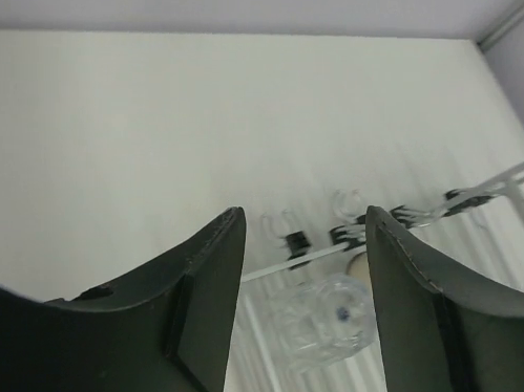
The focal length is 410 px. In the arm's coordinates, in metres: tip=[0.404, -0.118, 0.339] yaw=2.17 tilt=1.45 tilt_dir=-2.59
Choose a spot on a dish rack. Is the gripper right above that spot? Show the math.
Dish rack: at (349, 387)
Where the gripper would land: (176, 346)
Offset right in the picture ≈ 0.190 m
Offset up in the picture ≈ -0.028 m
Picture right, in the arm's axes = (cos(yaw), sin(yaw)) = (cos(2.17), sin(2.17)) = (-0.564, 0.826)
Picture up, in the arm's axes = (-sin(yaw), cos(yaw)) = (-0.826, -0.564)
Move = offset right × picture right + offset up × picture up = 0.190 × (-0.564, 0.826) + (-0.028) × (-0.826, -0.564) = (-0.084, 0.173) m
Target = tip + move = (0.404, -0.118) + (-0.084, 0.173) = (0.320, 0.055) m
Distance to move = √((-0.084)² + 0.173²) = 0.192 m
Lined up (within 0.02 m)? 0.192 ≥ 0.02, so no
